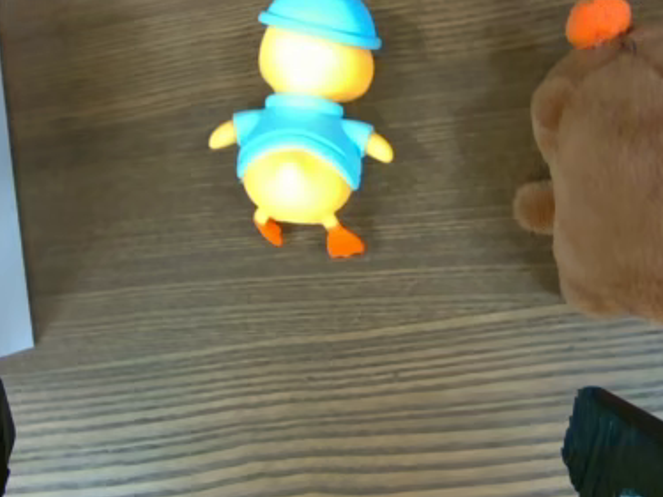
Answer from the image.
If the picture were gradually cropped from its right side, which of the duck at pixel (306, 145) or the orange ball would survive longer?
The duck

Relative to the orange ball, is the camera's pointing error a leftward one?
Yes

